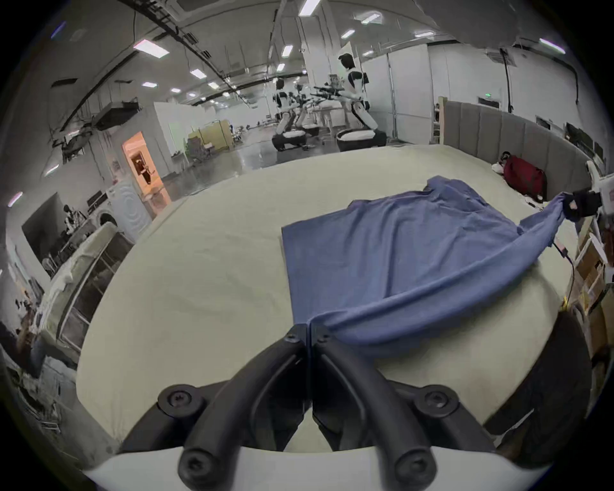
Question: Which is further off, the spot at pixel 215,343 or the spot at pixel 148,207?
Answer: The spot at pixel 148,207.

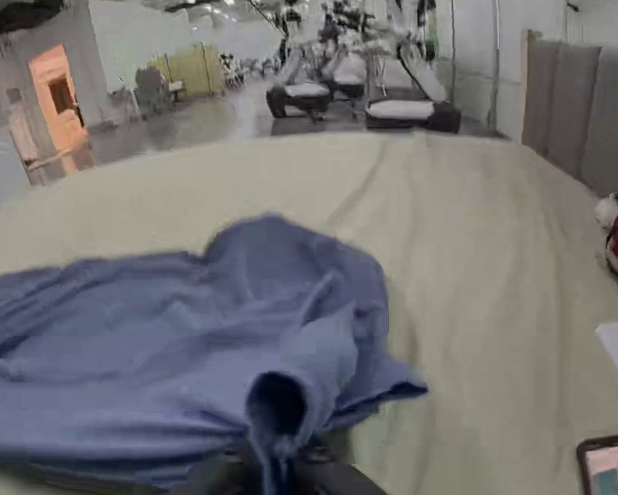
Question: Which is further off, the spot at pixel 483,255 or the spot at pixel 351,83?
Answer: The spot at pixel 351,83.

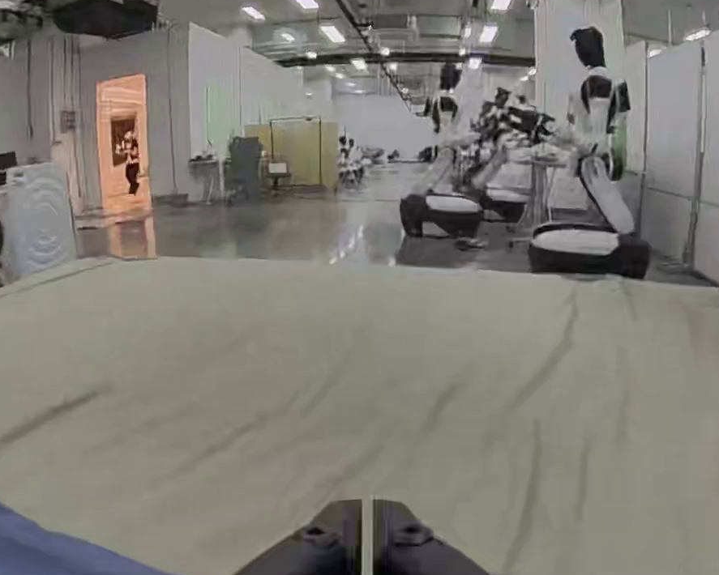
Question: Which is further off, the spot at pixel 245,453 or the spot at pixel 46,195?
Answer: The spot at pixel 46,195.

